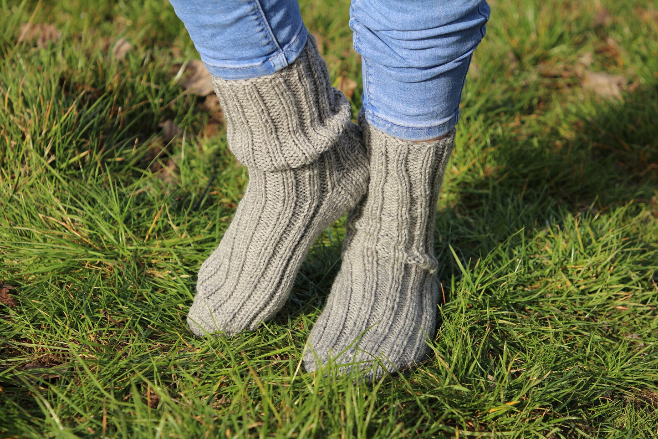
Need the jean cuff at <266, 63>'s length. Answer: Around 86 mm.
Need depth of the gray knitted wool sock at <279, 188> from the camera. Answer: Around 796 mm.
